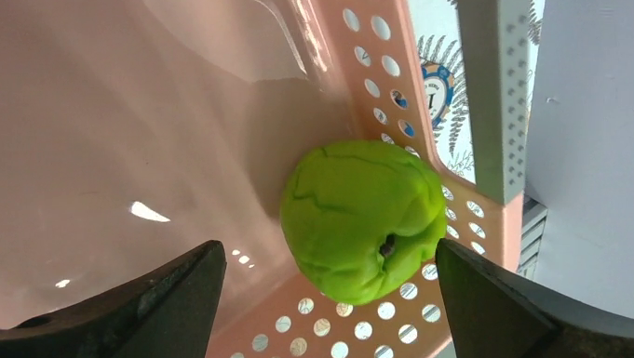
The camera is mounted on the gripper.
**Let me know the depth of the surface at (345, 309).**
20.2 cm

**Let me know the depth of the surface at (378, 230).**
14.2 cm

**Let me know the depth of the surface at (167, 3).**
13.1 cm

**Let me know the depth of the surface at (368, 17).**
13.6 cm

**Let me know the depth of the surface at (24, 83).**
12.1 cm

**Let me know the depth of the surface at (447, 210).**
18.1 cm

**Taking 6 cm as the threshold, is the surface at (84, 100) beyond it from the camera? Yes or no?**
Yes

